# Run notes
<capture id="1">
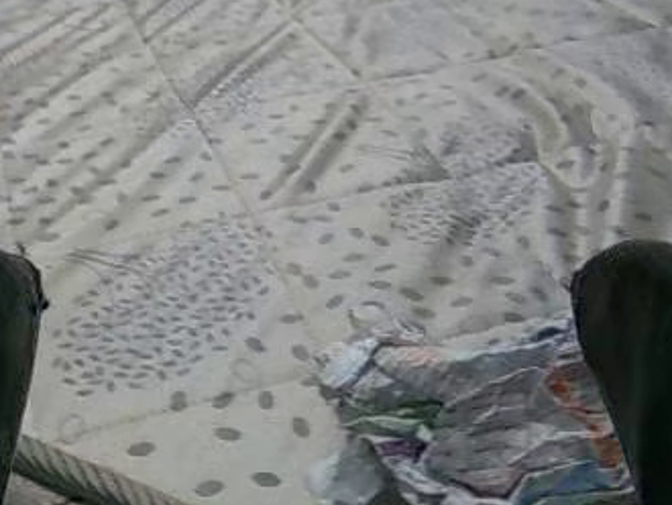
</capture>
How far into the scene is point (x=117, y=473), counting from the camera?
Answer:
25.8 centimetres or so.
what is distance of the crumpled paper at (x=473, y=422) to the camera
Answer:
Roughly 23.6 centimetres.
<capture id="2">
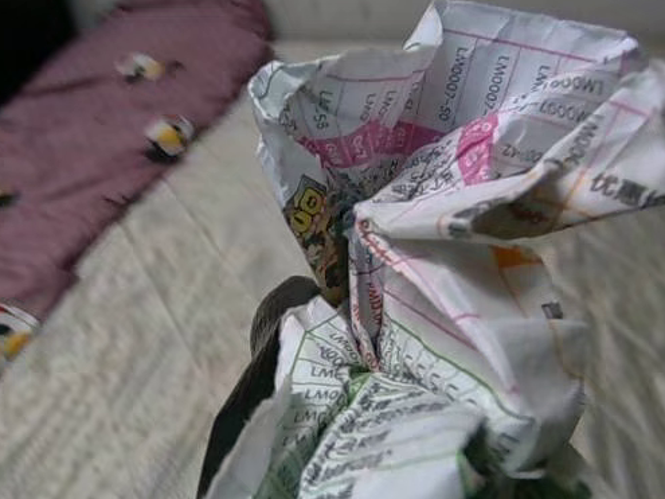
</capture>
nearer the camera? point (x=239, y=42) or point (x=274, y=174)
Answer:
It's point (x=274, y=174).
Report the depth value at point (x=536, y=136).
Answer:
Estimated at 8.0 centimetres.
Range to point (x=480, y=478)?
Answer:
Maybe 6.2 centimetres.
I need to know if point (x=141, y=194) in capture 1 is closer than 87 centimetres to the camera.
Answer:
Yes
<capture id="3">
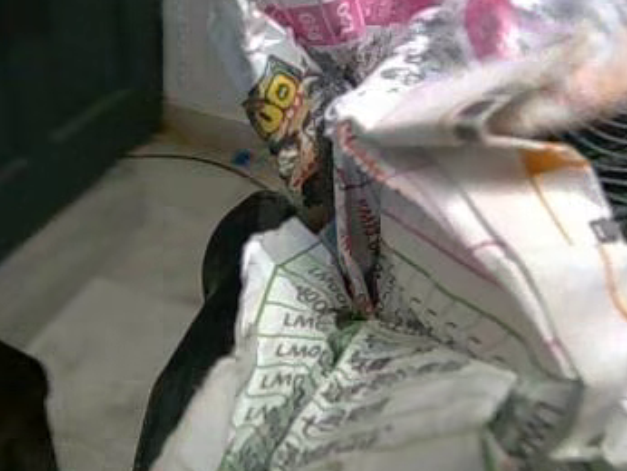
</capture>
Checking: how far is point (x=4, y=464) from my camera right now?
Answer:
The camera is 56.0 centimetres from point (x=4, y=464).
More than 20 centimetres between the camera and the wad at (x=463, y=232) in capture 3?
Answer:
No
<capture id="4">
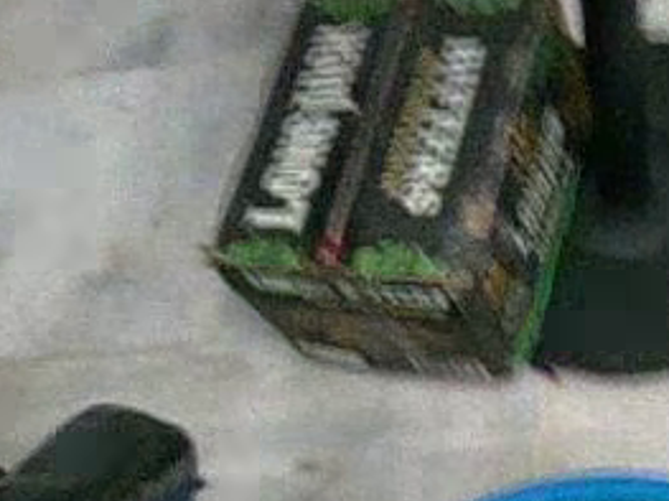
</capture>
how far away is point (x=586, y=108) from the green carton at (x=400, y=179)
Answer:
Just about 16.7 centimetres.
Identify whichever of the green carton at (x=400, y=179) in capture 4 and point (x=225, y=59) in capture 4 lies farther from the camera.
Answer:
Point (x=225, y=59) in capture 4 lies farther out.
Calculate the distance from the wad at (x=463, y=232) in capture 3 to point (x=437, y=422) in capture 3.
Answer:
Approximately 1.7 centimetres.
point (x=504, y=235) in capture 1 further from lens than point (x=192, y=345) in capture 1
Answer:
Yes
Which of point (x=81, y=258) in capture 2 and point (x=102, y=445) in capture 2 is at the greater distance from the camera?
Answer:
Point (x=81, y=258) in capture 2 is further away.
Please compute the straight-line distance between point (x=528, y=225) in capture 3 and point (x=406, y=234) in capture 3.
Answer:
Approximately 1.2 centimetres.
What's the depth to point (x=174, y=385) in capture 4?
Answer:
Its depth is about 81.0 centimetres.
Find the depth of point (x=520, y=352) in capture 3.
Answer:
Around 6.6 centimetres.
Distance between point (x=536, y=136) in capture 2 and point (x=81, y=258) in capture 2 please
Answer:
Estimated: 73.6 centimetres.
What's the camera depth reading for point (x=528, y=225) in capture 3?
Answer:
That's 6.9 centimetres.
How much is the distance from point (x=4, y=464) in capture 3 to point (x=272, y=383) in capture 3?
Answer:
About 55.6 centimetres.
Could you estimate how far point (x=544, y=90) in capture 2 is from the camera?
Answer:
7.9 centimetres from the camera.
